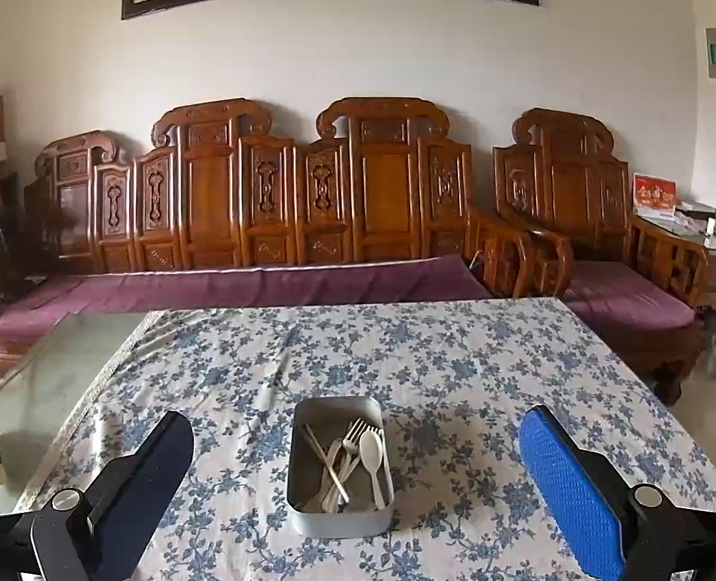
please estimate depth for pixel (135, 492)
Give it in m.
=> 0.075 metres
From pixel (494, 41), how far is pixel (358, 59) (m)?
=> 0.584 metres
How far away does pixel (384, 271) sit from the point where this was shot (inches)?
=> 58.2 inches
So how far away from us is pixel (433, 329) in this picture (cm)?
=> 86.9 centimetres
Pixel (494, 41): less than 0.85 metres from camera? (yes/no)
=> No
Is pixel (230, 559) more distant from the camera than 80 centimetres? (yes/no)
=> No
